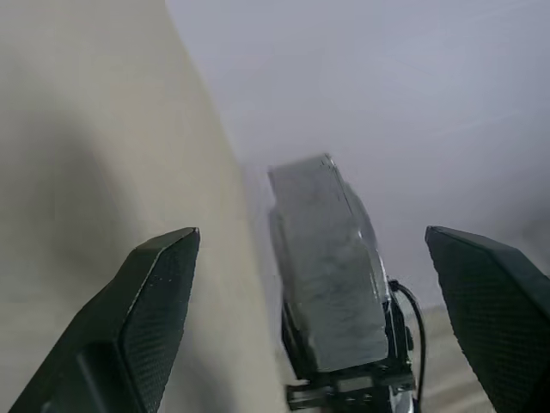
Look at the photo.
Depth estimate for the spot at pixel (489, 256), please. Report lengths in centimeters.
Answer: 7.3 centimeters
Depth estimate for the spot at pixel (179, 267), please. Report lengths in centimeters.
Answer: 8.7 centimeters
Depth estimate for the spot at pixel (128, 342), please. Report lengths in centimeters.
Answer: 5.9 centimeters
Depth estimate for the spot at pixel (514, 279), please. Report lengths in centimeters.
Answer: 6.6 centimeters
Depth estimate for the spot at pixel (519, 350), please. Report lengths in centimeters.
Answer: 6.4 centimeters
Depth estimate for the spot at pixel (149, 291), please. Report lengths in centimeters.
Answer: 6.7 centimeters
